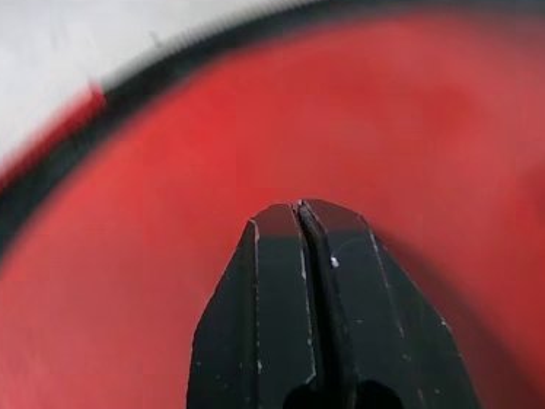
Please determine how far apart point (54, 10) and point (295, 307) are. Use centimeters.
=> Roughly 12.4 centimeters.
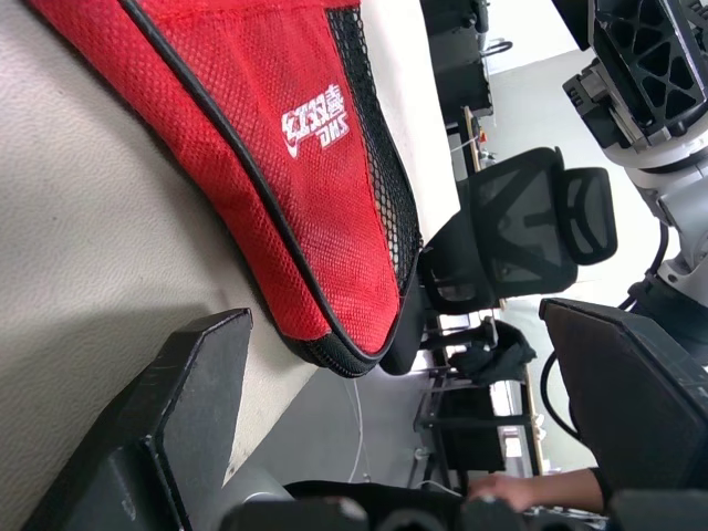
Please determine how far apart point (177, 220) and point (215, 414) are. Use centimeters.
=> Roughly 4.7 centimeters.
